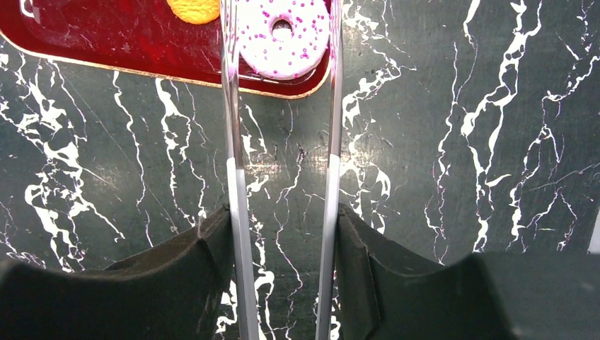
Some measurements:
Prompt: Would the gripper's fingertips need to travel 8 centimetres or less in a straight line to reach the pink donut? (yes/no)
Response: no

Prompt: Horizontal direction for moving the dark-red tray at pixel x=126, y=35 to the pink donut? (left/right)
Response: right

